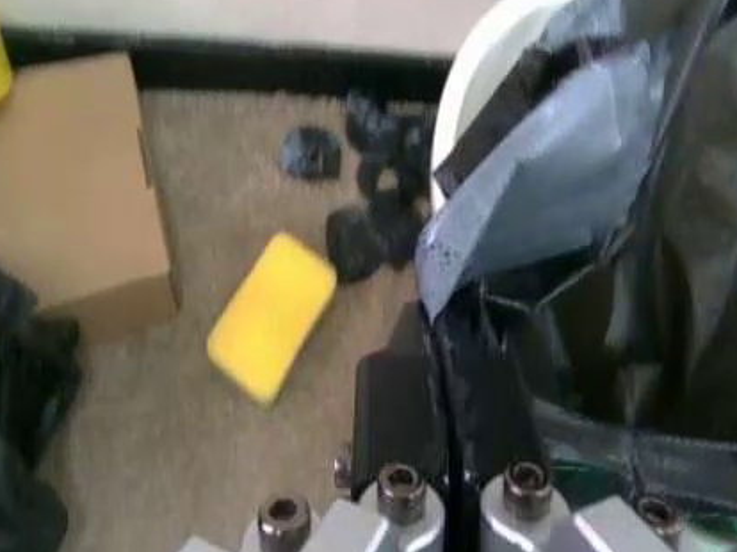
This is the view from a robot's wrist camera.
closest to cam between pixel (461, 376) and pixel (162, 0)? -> pixel (461, 376)
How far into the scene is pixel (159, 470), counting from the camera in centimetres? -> 45.9 centimeters
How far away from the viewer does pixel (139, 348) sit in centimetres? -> 49.7 centimeters
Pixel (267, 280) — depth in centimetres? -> 51.0 centimeters
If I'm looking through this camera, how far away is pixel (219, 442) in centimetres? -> 47.6 centimeters
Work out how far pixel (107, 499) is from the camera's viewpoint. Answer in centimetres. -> 44.5 centimeters
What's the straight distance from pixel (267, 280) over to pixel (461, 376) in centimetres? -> 41.0 centimeters
